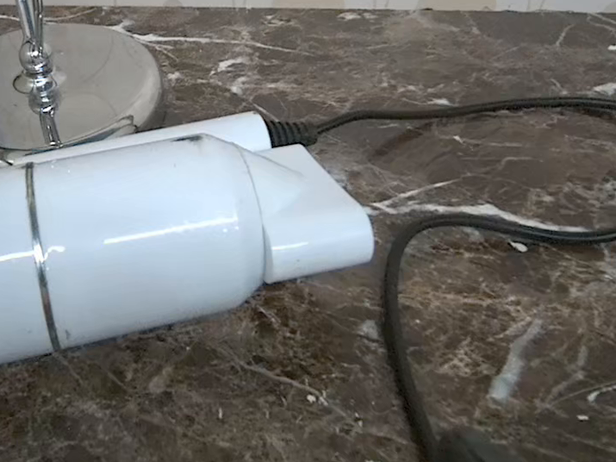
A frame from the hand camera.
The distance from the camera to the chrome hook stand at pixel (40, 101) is 298 millimeters.
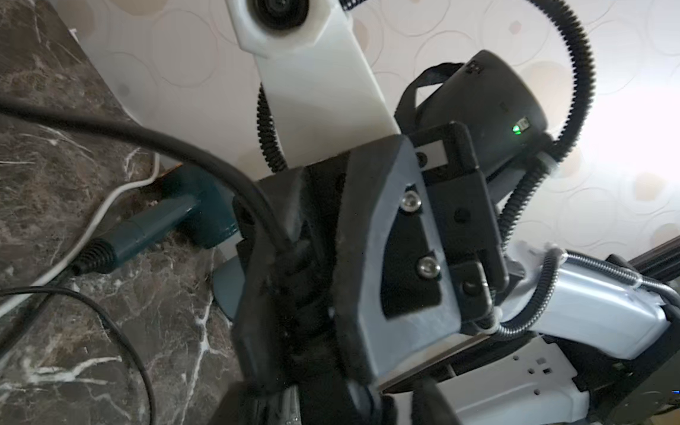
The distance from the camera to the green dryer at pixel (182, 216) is 472 millimeters.
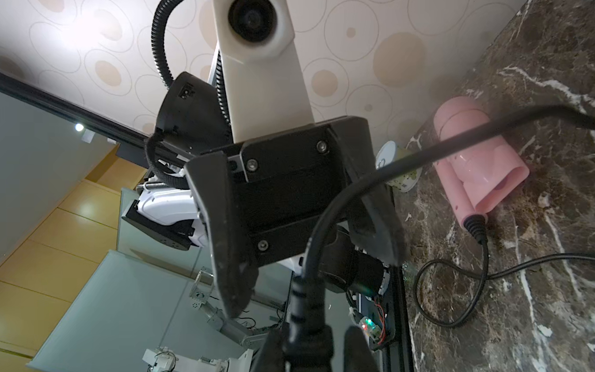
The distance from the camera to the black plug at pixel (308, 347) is 80 millimeters.
